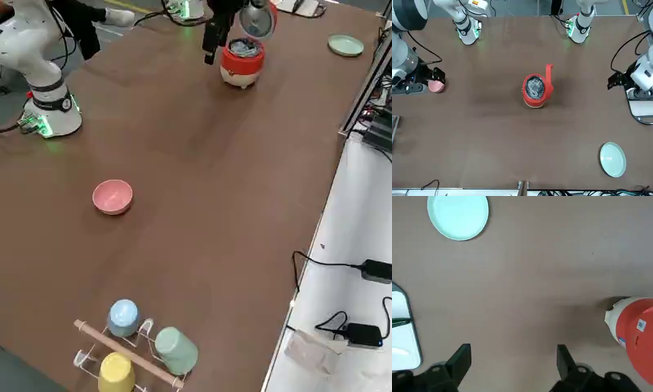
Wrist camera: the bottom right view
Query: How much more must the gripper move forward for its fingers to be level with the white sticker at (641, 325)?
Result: Something like 24.5 cm.
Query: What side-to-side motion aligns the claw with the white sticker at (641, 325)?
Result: Roughly 30.6 cm to the right for the white sticker at (641, 325).
